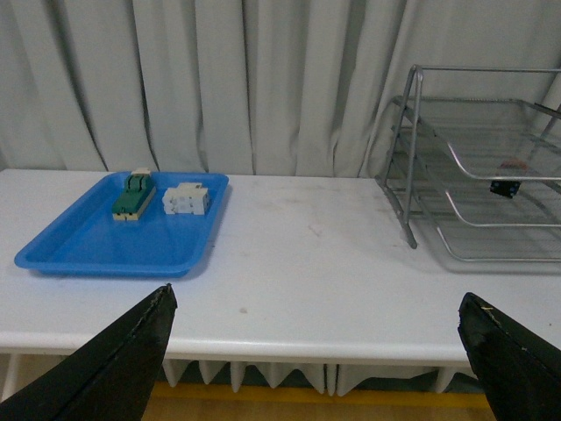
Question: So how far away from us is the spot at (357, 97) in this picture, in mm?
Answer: The depth is 683 mm.

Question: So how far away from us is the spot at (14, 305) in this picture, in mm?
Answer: The depth is 453 mm.

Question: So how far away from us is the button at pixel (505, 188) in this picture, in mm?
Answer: The depth is 533 mm.

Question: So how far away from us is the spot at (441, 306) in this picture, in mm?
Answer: The depth is 464 mm.

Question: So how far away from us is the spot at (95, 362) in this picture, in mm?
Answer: The depth is 68 mm.

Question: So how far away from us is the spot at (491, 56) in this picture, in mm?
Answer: The depth is 631 mm.

